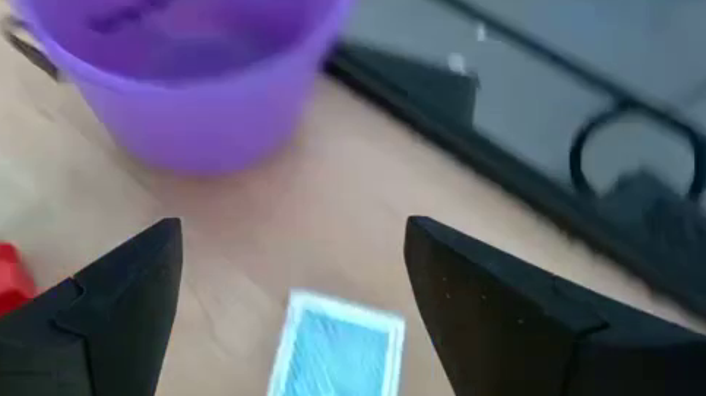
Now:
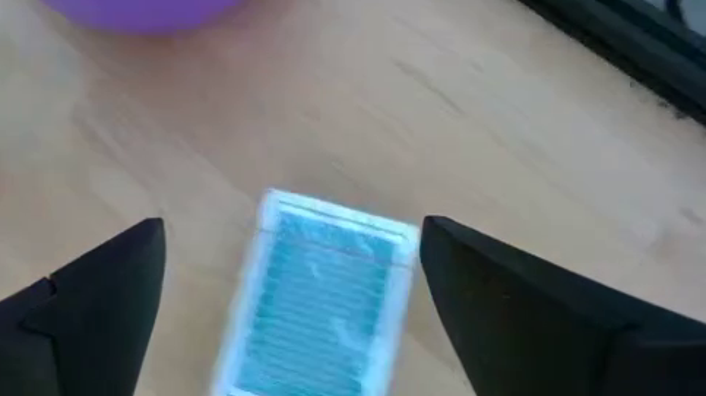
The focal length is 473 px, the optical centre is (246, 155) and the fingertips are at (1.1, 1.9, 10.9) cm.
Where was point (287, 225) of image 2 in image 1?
[307, 317]
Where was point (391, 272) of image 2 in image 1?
[387, 355]
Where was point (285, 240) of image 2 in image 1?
[307, 329]
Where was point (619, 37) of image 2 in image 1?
[528, 188]
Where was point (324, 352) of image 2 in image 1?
out of view
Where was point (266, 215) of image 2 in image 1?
[291, 310]
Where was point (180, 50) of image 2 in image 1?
[221, 188]
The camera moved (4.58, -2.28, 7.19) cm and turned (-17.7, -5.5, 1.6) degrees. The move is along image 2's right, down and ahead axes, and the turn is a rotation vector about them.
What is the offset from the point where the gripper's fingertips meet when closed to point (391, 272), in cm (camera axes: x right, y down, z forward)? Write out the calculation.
In image 1: (387, 355)
Lens distortion: small
Without the rotation = (387, 355) rotated by (17.7, 5.5, -1.6) degrees = (429, 197)
Disparity in y = 197 − 272 = -75 px
Pixels from centre = 197 − 155 = 42 px
Depth = (focal length × move down − pixels from centre × move ahead) / disparity = (473 × (-2.28) − 42 × 7.19) / (-75) = (-1078.44 − 301.98) / (-75) = -1380.42 / (-75) = 18.4 cm
Right of the camera = (x − centre x) × depth / focal length = (391 − 246) × 18.4 / 473 = 5.6 cm
Down from the camera = (y − centre y) × depth / focal length = (272 − 155) × 18.4 / 473 = 4.6 cm
From the fingertips = (right, down, depth) − fingertips = (5.6, 4.6, 18.4) − (1.1, 1.9, 10.9) = (4.5, 2.7, 7.5) cm
Would the fingertips close on that exact spot? no
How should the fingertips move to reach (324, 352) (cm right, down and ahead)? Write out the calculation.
In image 1: out of view, so can't triangulate
Depth ≈ 19.0 cm
Right of the camera = (x − centre x) × depth / focal length = (324 − 246) × 19.0 / 473 = 3.1 cm
Down from the camera = (y − centre y) × depth / focal length = (352 − 155) × 19.0 / 473 = 7.9 cm
From the fingertips = (right, down, depth) − fingertips = (3.1, 7.9, 19.0) − (1.1, 1.9, 10.9) = (2.0, 6.0, 8.1) cm
Would the fingertips close on that exact spot? no
